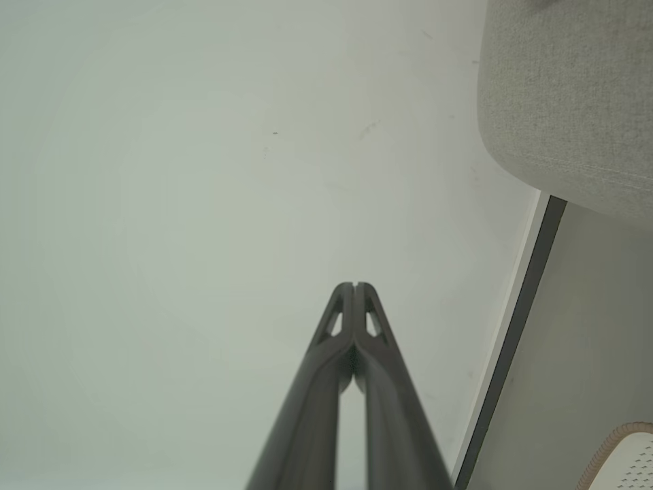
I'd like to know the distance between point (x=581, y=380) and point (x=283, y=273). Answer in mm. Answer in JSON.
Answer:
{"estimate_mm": 627}
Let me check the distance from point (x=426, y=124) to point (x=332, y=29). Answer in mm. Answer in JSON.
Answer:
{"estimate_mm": 221}
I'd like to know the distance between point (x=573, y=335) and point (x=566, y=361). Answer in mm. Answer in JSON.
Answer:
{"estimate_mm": 57}
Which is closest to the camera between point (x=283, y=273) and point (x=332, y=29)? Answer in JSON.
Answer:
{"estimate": "point (x=332, y=29)"}
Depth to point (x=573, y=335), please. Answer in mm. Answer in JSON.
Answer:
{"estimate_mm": 594}
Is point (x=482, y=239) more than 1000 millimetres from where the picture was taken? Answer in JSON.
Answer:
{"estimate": false}
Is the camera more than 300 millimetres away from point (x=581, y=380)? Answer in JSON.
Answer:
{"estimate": true}
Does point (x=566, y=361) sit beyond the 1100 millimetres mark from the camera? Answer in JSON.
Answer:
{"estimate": false}
